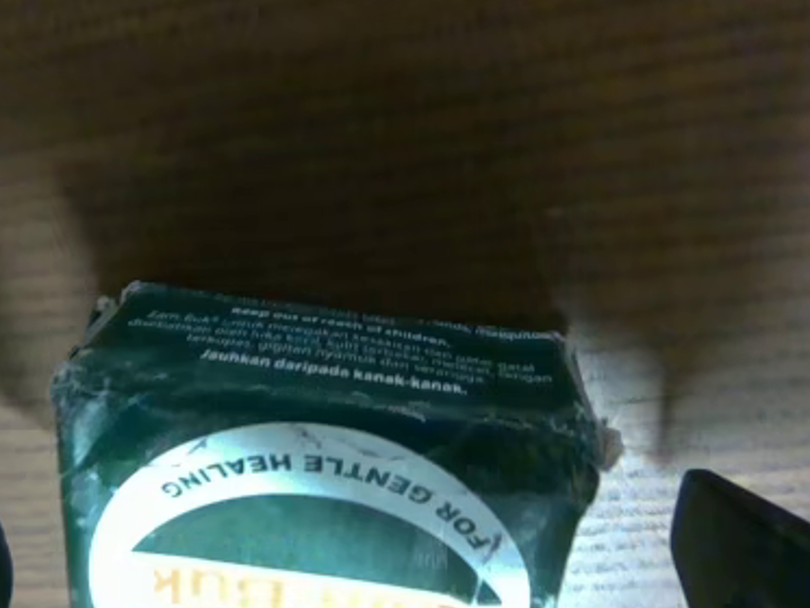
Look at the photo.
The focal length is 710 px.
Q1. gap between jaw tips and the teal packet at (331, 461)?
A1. Distance from the claw tips to the teal packet at (331, 461) is estimated at 22 millimetres.

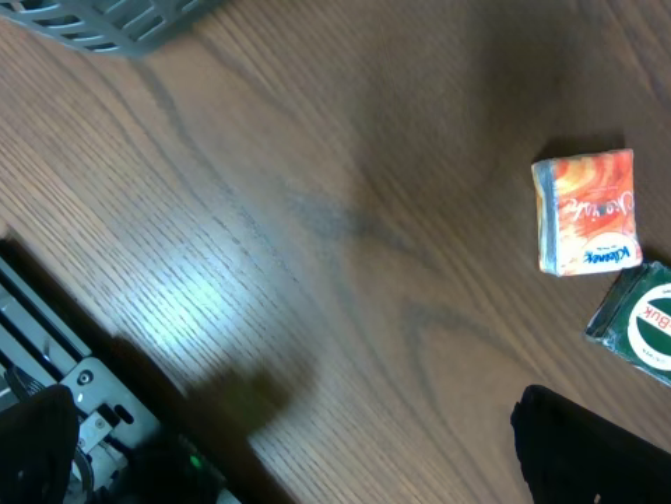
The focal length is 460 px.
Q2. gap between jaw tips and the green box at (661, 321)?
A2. Distance from the claw tips to the green box at (661, 321) is estimated at 299 millimetres.

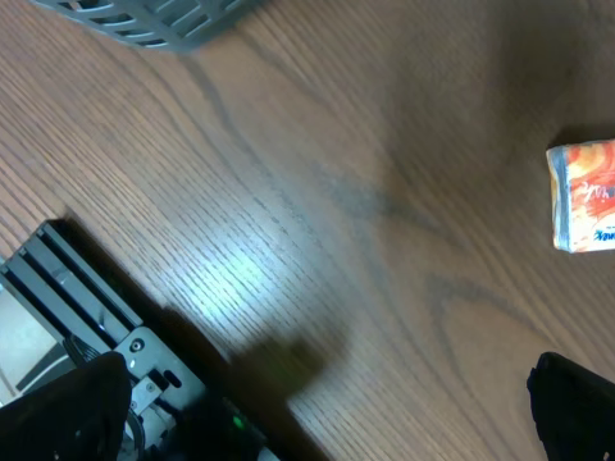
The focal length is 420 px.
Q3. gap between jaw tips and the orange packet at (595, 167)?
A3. Distance from the claw tips to the orange packet at (595, 167) is estimated at 259 millimetres.

